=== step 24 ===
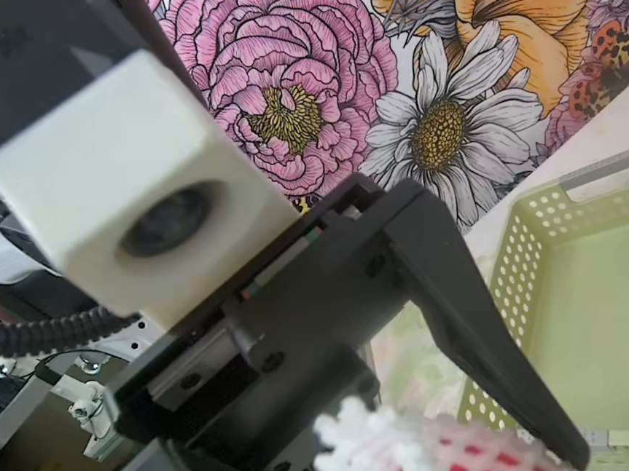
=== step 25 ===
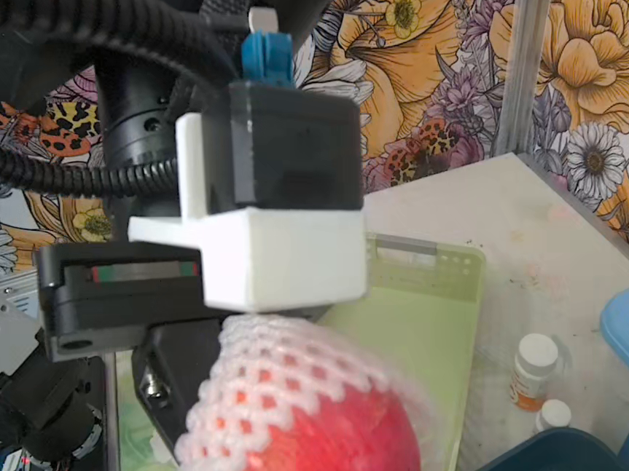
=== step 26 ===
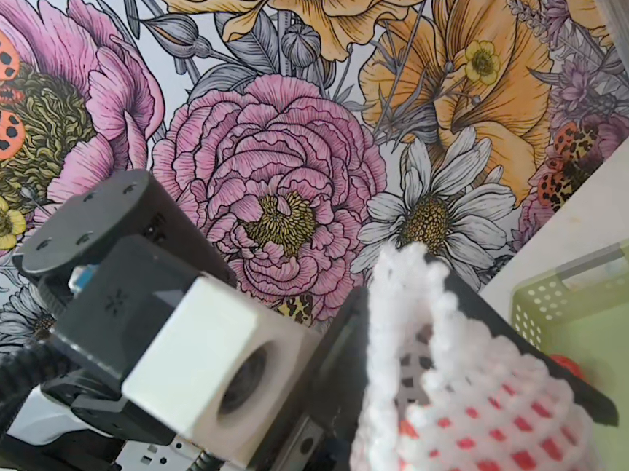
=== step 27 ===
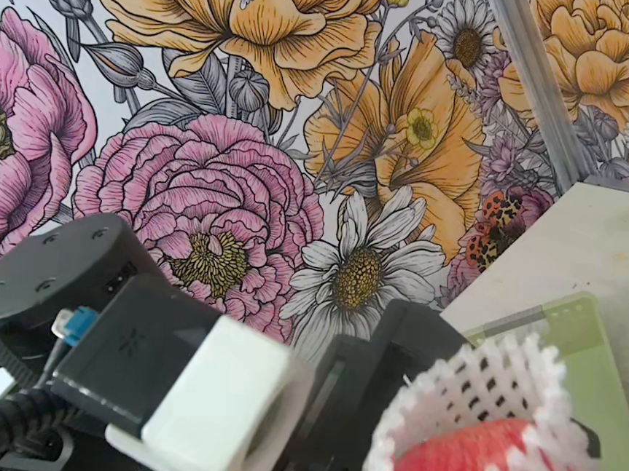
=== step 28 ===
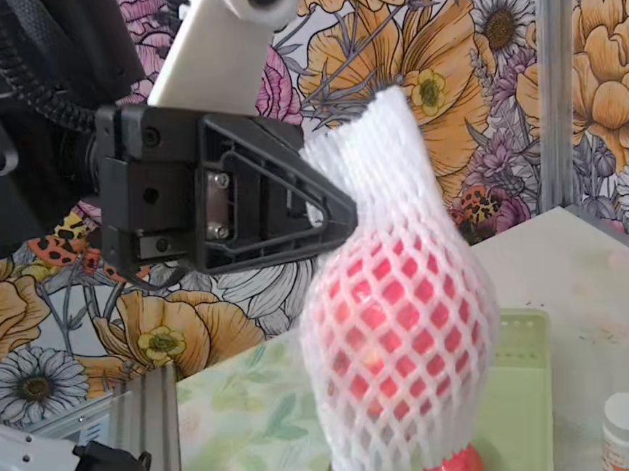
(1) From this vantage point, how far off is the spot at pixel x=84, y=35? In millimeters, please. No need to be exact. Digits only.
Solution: 272
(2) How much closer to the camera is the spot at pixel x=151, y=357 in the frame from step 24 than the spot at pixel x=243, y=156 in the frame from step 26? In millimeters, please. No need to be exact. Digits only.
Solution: 551
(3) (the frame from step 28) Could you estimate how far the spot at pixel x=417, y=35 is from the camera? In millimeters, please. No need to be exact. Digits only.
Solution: 702
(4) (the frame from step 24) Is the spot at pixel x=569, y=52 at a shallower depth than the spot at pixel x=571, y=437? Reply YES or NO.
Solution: NO
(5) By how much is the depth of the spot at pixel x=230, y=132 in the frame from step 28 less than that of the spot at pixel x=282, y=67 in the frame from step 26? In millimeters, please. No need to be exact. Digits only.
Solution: 459
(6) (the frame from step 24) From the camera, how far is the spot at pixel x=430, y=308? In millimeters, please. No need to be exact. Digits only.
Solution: 152
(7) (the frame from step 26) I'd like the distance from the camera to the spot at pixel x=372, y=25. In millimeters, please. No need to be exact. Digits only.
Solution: 685
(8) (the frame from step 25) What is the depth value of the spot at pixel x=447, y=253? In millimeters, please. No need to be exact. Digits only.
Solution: 604
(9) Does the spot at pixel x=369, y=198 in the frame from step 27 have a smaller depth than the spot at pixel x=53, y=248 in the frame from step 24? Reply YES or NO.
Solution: NO
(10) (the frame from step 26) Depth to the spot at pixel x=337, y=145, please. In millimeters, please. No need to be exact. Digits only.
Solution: 721
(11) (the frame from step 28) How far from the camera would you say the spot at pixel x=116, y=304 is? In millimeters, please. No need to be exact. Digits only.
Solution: 742
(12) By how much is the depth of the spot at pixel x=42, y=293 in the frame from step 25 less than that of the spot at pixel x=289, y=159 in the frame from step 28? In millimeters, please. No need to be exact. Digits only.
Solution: 51
